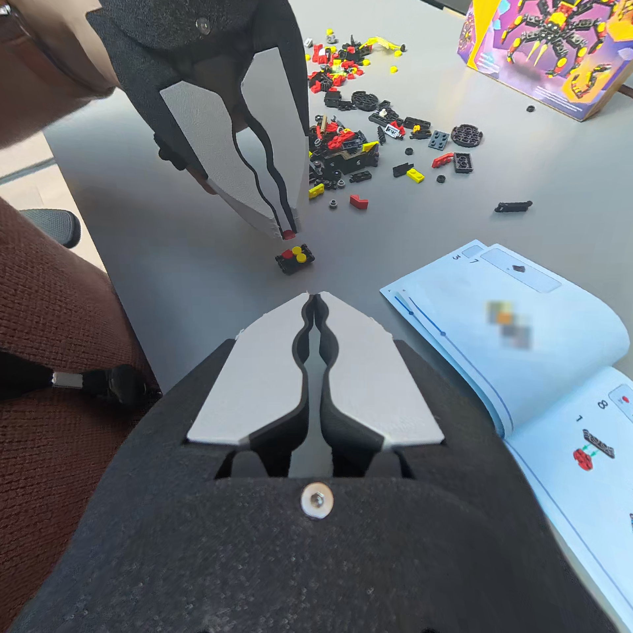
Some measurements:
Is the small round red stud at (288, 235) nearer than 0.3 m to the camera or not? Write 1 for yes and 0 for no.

1

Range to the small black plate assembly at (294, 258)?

0.217 m.

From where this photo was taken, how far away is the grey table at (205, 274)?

0.221 m.

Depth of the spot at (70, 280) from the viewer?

0.180 m.

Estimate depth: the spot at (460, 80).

0.331 m.

